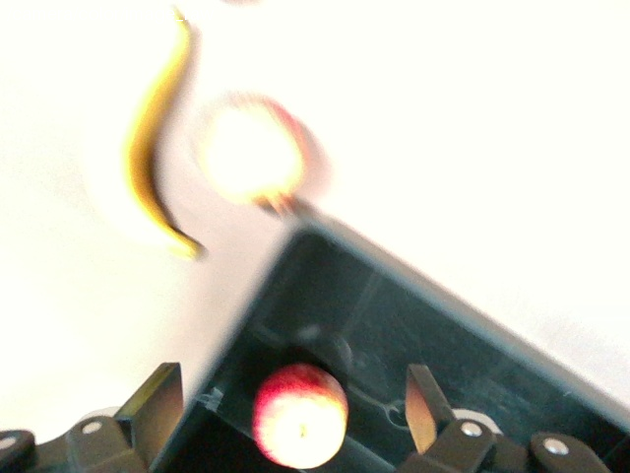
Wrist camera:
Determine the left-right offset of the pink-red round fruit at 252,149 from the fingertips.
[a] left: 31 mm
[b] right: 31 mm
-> a
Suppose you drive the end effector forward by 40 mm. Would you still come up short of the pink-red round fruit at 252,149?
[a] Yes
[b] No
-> a
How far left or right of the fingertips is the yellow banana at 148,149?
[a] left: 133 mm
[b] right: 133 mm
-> a
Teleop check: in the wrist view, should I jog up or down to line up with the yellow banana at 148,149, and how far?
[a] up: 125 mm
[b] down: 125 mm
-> a
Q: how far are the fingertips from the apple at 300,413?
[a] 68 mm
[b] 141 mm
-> b
